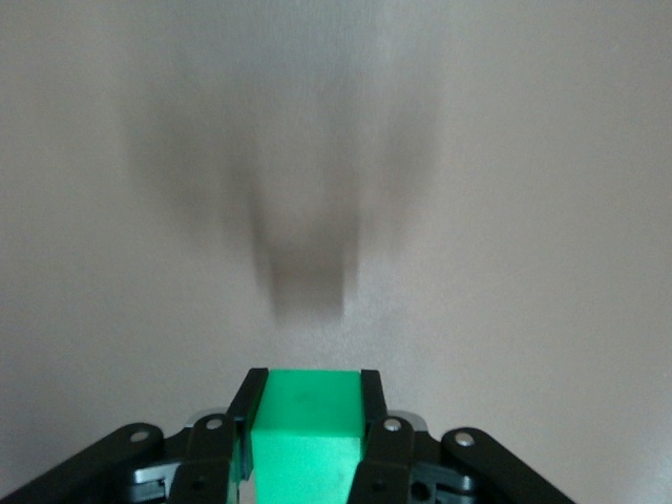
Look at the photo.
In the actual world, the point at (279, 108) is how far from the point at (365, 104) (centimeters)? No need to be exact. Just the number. 4
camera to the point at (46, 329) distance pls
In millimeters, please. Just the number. 232
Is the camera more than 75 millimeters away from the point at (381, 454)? yes
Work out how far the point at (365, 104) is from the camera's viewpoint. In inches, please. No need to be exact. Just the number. 8
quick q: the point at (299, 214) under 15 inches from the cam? yes
